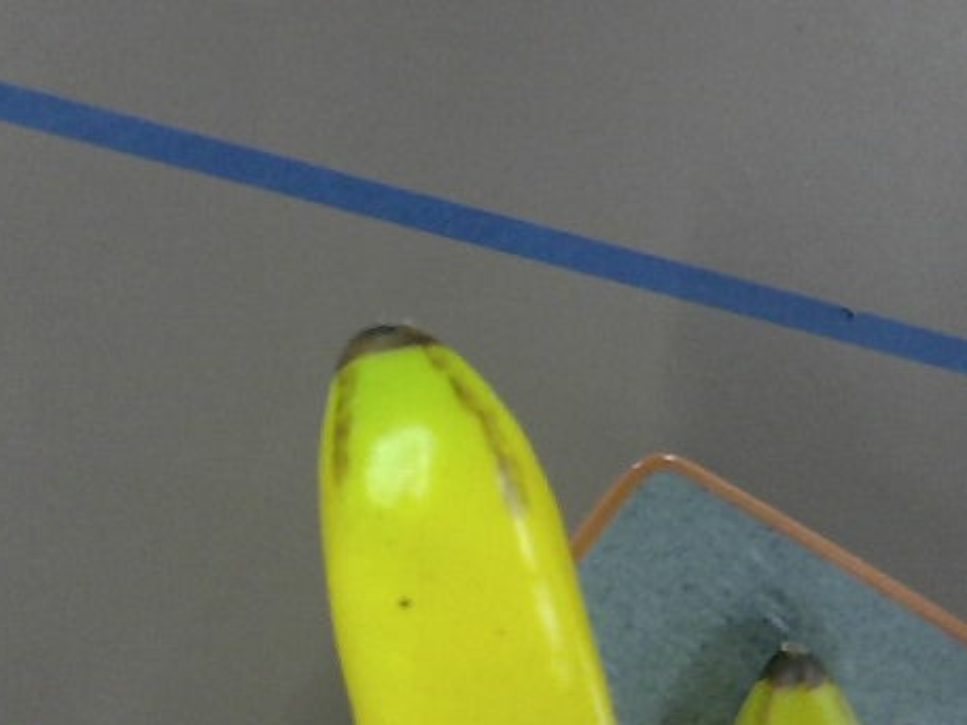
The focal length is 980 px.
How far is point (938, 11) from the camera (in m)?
0.29
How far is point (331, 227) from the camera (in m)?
0.26
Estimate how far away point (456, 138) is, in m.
0.27
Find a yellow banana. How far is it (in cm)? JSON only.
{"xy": [471, 666], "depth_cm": 13.0}
